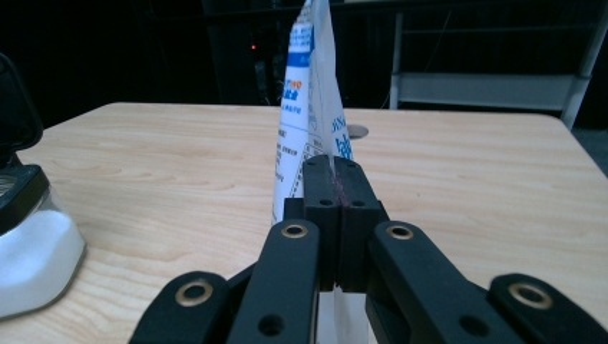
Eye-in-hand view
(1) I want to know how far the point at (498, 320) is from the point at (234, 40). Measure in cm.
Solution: 156.4 cm
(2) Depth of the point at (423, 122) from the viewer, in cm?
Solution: 42.0 cm
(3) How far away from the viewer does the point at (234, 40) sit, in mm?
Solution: 1436 mm
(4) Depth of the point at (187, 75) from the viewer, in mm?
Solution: 1430 mm
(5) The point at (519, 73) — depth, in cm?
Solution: 131.7 cm
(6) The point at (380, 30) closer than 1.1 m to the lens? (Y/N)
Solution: N
